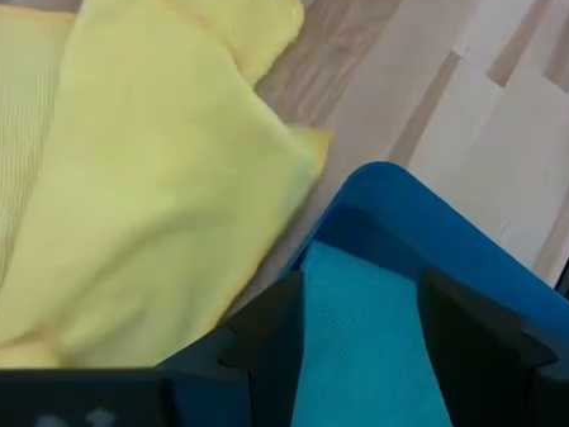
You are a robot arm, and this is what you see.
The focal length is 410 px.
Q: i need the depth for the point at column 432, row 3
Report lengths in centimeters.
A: 25.9 cm.
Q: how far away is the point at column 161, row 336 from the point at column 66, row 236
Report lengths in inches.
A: 2.7 in.
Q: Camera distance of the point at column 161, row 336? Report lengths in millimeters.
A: 220 mm.
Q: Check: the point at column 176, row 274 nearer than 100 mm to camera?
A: No.
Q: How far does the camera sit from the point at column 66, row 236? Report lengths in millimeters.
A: 213 mm.
